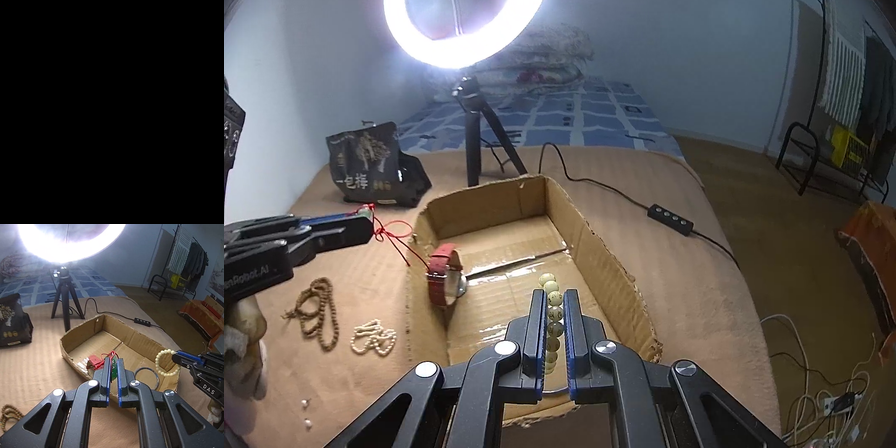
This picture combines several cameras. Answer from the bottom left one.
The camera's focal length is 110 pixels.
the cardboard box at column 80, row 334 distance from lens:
28 centimeters
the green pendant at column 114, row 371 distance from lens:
11 centimeters
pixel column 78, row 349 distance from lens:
28 centimeters
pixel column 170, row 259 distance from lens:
128 centimeters
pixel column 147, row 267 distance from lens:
171 centimeters
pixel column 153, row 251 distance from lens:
148 centimeters
